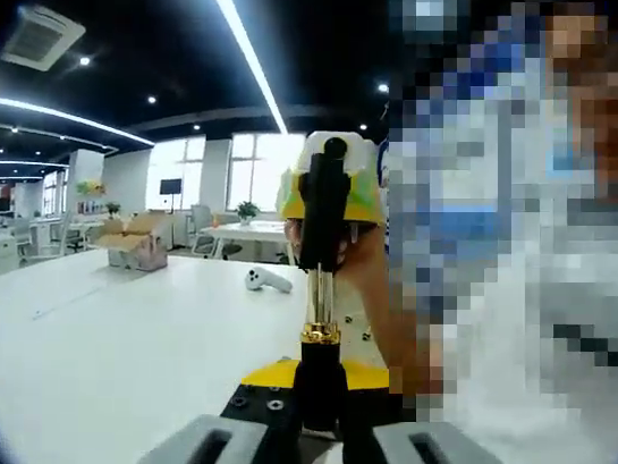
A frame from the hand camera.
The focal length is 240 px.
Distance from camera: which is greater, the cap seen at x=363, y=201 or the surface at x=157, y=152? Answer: surface at x=157, y=152
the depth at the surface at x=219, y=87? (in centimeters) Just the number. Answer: 324.1
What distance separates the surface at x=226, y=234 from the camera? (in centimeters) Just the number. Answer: 222.0
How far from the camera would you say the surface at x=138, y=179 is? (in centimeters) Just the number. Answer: 485.6
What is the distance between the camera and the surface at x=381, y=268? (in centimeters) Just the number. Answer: 27.3
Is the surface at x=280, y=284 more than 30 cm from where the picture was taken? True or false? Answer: True.
